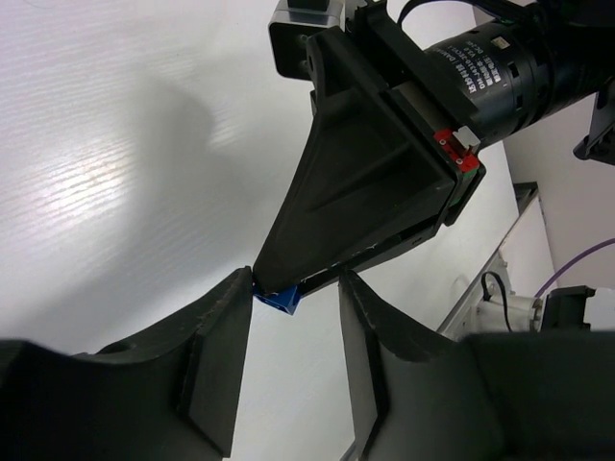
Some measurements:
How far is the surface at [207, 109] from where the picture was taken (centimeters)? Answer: Roughly 28.7 cm from the viewpoint.
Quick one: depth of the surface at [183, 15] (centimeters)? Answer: I'd say 27.6 cm.
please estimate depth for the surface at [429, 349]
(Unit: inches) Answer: Approximately 2.8 in.
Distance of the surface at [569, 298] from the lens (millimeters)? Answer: It's roughly 459 mm from the lens.
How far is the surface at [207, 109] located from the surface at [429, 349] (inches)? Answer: It comes to 10.5 in.
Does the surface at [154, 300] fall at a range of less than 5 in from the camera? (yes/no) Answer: No.
